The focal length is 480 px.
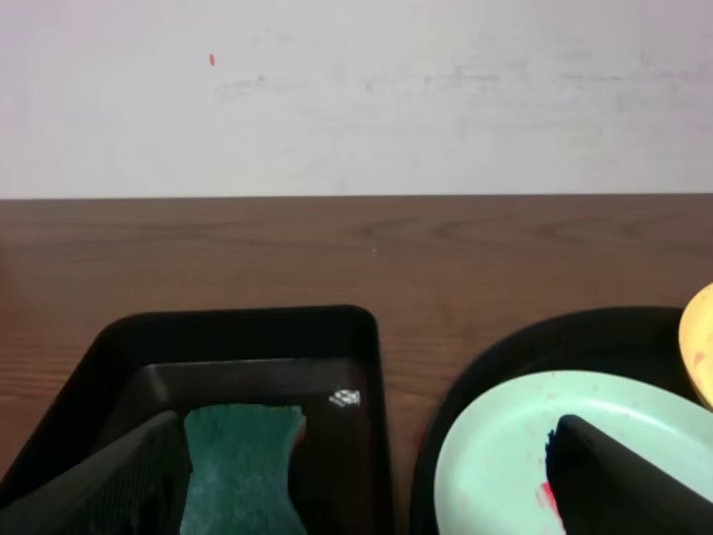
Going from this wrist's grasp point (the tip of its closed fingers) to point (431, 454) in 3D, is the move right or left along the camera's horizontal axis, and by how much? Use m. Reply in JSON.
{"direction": "right", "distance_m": 0.039}

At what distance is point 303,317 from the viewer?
0.335 meters

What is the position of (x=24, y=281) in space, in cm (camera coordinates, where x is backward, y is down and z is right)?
(-46.6, 1.4, -31.8)

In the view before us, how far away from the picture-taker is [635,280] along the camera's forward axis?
0.426 metres

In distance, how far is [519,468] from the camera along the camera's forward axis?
0.851ft

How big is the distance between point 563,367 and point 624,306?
0.108 metres

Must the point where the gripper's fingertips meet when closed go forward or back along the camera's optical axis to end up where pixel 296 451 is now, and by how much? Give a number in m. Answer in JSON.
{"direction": "forward", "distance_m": 0.180}

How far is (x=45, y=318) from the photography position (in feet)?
1.353

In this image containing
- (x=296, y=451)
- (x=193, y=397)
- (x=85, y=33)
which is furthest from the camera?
(x=85, y=33)

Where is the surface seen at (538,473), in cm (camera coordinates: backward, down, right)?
(-25.7, 11.1, 9.9)

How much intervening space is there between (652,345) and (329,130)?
1.290 ft

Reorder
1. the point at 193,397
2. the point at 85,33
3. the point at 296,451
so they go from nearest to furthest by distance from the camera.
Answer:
the point at 296,451
the point at 193,397
the point at 85,33

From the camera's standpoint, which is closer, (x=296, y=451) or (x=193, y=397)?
(x=296, y=451)

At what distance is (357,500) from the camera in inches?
10.17

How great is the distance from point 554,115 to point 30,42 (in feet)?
1.912

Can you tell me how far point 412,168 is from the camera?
58.1cm

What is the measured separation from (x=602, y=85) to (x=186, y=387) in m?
0.516

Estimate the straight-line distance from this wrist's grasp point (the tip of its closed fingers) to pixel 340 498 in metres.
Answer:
0.187

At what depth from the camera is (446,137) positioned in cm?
55.8

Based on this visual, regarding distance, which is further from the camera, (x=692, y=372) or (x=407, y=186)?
(x=407, y=186)

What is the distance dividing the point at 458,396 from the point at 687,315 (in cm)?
17.1

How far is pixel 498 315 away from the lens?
0.390 m

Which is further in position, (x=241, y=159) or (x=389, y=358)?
(x=241, y=159)

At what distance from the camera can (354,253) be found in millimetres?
484

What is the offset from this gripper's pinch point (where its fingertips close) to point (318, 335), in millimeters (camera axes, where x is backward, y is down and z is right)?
(-247, 14, -28)

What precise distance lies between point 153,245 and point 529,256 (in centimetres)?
38.8

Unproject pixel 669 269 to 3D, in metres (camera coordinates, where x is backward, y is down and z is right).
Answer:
(-0.438, 0.002, 0.291)
